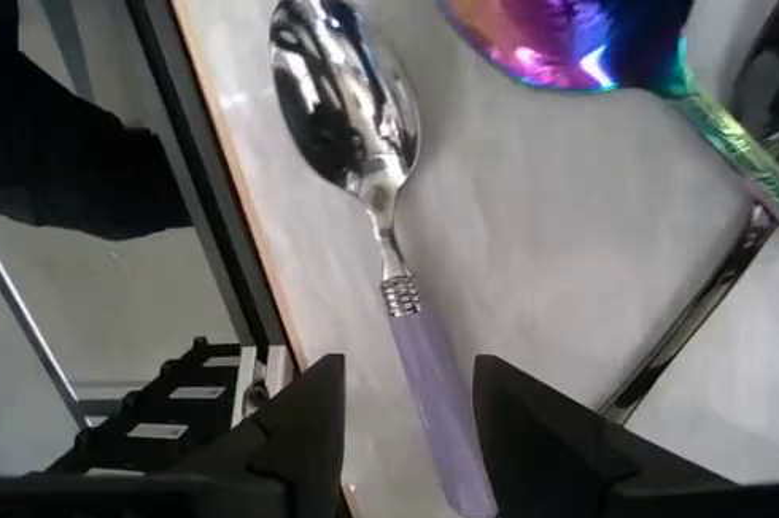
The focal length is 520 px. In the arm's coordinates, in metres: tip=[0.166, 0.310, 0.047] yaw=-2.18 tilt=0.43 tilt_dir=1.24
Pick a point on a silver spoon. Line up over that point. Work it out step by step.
Silver spoon: pixel (347, 104)
Spot straight below the gripper: (428, 351)
Offset right in the picture ≈ -0.021 m
Offset up in the picture ≈ 0.053 m
Picture right, in the arm's axes = (cos(yaw), sin(yaw)) = (cos(-2.18), sin(-2.18)) = (-0.572, -0.820)
Picture up, in the arm's axes = (-sin(yaw), cos(yaw)) = (0.820, -0.572)
Move = offset right × picture right + offset up × picture up = -0.021 × (-0.572, -0.820) + 0.053 × (0.820, -0.572) = (0.055, -0.013) m
Goal = tip + move = (0.166, 0.310) + (0.055, -0.013) = (0.221, 0.297) m
Distance to move = √(0.055² + (-0.013)²) = 0.057 m
Lined up already (within 0.02 m)? 0.057 ≥ 0.02, so no
